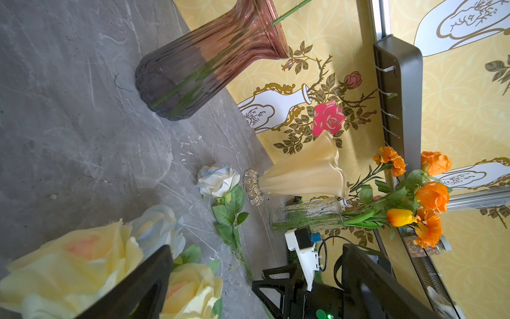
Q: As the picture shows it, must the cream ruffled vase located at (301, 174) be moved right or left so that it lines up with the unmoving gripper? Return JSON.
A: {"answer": "left"}
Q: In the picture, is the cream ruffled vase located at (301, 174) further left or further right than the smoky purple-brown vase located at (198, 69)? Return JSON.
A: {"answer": "right"}
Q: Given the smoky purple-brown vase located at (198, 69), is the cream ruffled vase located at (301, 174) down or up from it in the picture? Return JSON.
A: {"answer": "down"}
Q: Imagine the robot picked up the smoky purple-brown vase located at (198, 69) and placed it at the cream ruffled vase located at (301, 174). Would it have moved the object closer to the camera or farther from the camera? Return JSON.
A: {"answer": "farther"}
